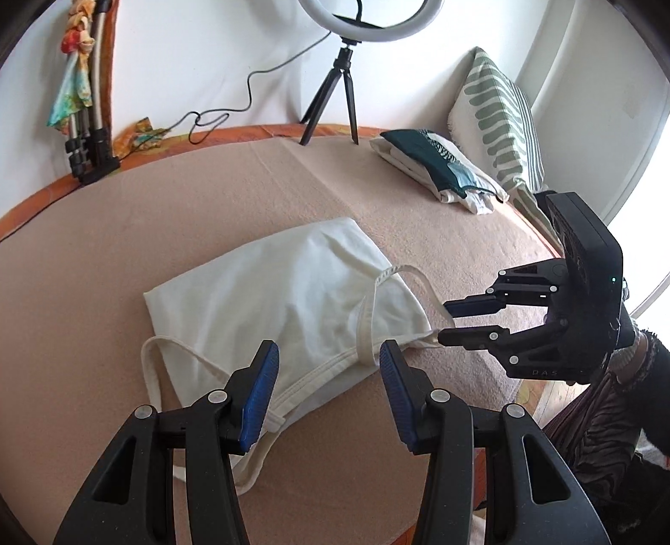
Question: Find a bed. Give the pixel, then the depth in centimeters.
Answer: (208, 187), 28.4 centimeters

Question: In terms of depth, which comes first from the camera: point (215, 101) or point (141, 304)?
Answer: point (141, 304)

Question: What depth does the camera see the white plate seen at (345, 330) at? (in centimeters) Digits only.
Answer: Not in view.

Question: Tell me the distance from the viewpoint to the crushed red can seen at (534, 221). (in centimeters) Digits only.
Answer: Not found.

